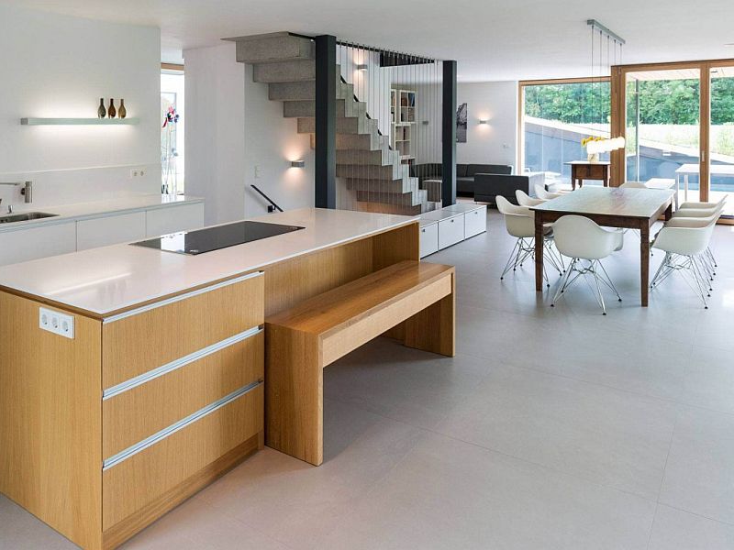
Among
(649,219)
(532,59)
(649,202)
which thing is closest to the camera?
(649,219)

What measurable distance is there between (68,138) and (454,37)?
431 centimetres

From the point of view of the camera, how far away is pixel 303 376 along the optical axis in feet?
9.65

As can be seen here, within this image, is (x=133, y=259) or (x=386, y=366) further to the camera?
(x=386, y=366)

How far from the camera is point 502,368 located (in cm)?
415

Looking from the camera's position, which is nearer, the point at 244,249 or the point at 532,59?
the point at 244,249

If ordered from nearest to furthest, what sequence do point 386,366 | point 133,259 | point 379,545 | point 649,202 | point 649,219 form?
point 379,545 → point 133,259 → point 386,366 → point 649,219 → point 649,202

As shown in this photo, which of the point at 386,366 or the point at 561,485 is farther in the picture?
the point at 386,366

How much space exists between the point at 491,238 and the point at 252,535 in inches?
283

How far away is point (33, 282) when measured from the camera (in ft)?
8.22

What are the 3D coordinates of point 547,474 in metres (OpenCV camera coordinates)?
(0.81, 0.90, 2.86)

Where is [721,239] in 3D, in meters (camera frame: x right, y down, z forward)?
(5.04, -0.50, 8.99)

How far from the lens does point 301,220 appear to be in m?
4.26

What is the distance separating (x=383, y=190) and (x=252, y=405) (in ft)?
20.5

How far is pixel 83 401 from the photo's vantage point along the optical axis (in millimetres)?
2269

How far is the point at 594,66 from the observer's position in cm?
1086

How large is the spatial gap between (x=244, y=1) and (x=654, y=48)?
6041 millimetres

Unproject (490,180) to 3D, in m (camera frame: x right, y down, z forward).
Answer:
(2.37, -1.82, 12.15)

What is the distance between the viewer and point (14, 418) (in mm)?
2543

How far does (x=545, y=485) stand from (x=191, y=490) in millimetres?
1533

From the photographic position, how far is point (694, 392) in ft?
12.3

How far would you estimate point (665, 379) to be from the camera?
3.96 metres

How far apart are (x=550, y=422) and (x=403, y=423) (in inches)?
31.1
